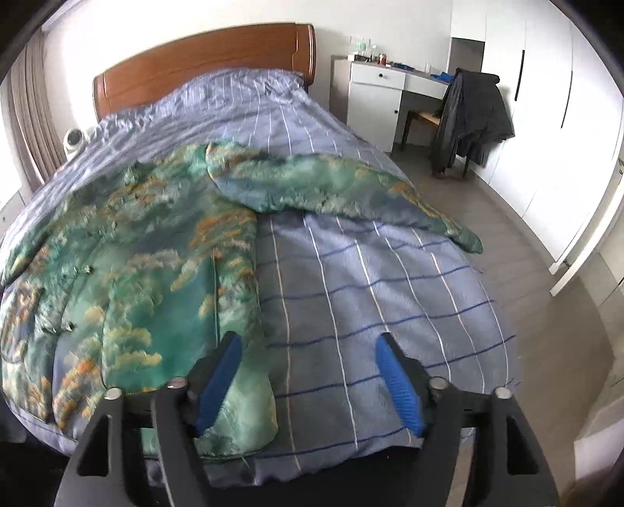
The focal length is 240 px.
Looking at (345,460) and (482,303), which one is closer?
(345,460)

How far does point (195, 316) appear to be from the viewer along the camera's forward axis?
0.672 feet

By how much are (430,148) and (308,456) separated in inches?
109.11

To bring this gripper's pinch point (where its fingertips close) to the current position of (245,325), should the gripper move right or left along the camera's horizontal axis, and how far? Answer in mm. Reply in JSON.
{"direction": "left", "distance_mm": 55}

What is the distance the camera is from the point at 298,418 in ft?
0.547

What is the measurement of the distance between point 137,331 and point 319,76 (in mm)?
2212

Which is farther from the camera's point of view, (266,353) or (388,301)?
(388,301)

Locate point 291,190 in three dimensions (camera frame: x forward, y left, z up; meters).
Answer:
(0.336, 0.024, 0.115)

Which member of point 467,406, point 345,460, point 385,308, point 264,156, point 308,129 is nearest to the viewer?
point 467,406

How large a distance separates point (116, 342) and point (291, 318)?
19.0 centimetres

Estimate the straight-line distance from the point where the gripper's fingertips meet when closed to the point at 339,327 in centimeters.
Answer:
10.0

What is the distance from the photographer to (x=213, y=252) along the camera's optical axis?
10.21 inches

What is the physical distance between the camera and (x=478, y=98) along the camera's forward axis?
1.057m

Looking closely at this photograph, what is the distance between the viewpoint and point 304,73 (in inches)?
56.24

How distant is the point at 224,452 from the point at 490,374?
0.239m

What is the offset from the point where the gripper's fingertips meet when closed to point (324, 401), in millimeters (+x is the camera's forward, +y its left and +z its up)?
(47, -12, -71)

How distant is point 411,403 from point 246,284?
190 mm

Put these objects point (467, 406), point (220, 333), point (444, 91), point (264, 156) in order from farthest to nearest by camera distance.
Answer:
point (444, 91), point (264, 156), point (220, 333), point (467, 406)

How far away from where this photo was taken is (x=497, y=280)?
1.003 metres

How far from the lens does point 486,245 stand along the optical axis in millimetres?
1173

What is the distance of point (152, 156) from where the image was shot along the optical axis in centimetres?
57.4

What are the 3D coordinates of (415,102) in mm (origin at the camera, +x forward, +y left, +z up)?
(1524, -894, 1398)

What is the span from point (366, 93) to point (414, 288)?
172.9 centimetres

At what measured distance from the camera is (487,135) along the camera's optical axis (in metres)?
1.235

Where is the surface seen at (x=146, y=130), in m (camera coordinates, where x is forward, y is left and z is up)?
(0.888, 0.840, 0.722)

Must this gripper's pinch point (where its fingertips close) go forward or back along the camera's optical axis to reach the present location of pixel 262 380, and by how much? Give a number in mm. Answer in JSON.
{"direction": "forward", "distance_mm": 44}

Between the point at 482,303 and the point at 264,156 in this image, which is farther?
the point at 264,156
